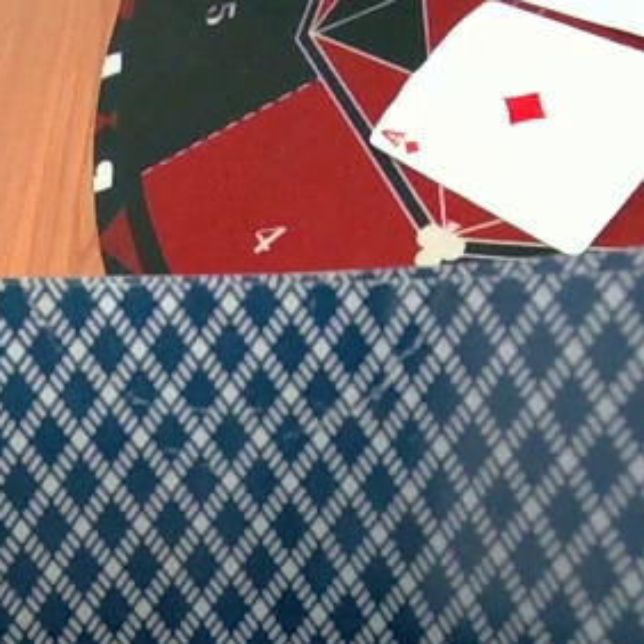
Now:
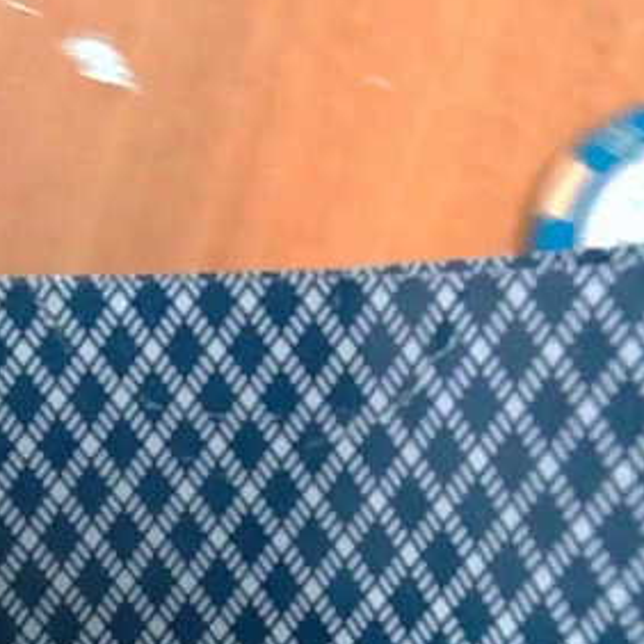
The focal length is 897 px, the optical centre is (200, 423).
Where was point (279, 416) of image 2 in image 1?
moved
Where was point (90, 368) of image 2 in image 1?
moved
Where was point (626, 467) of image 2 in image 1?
moved
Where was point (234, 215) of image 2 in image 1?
out of view
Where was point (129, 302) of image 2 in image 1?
moved
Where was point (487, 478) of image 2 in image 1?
moved
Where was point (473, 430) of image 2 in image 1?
moved
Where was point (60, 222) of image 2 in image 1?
out of view
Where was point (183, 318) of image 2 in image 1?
moved
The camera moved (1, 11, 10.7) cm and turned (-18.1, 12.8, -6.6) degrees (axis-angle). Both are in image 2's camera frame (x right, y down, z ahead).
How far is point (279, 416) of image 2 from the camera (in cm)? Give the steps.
Same point in image 1: it moved, so can't triangulate
Depth: about 5.4 cm
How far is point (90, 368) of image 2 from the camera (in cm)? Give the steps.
Same point in image 1: it moved, so can't triangulate
Depth: about 5.5 cm
